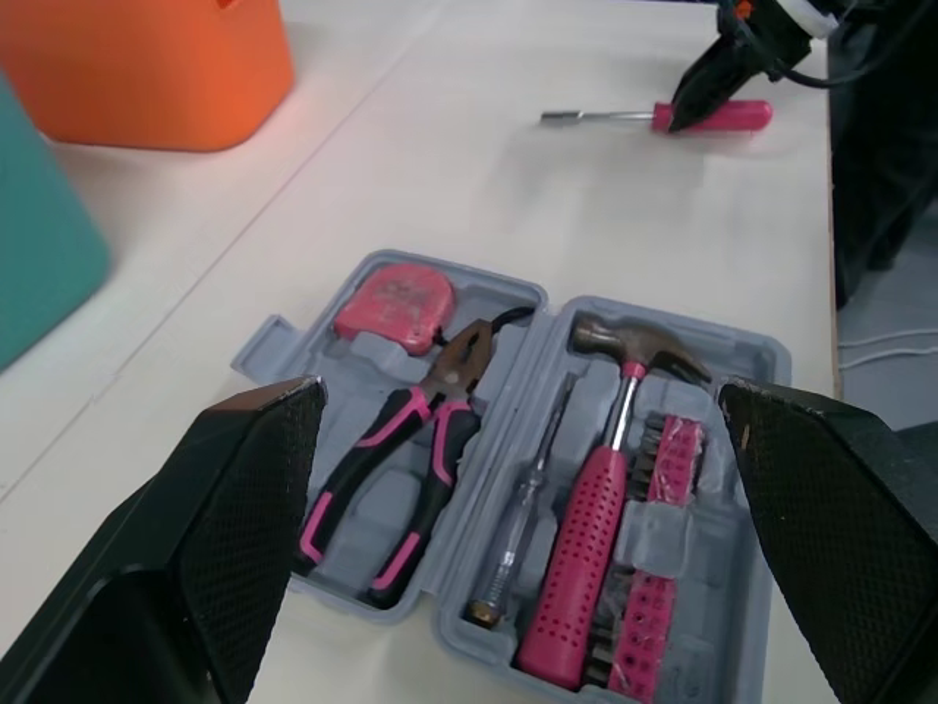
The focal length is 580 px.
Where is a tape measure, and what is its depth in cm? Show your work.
Pixel: (389, 308)
Edge pixels: (353, 295), (449, 317)
Apparent span = sqrt((449 - 353)^2 + (317 - 295)^2) = 98 px
Physical span ≈ 5.9 cm
Depth = focal length * physical span / apparent span = 580 * 5.9 / 98 = 34.9 cm
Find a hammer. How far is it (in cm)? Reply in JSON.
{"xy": [608, 442], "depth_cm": 27.0}
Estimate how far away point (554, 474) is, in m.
0.264
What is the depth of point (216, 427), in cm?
7.1
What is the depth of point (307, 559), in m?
0.244
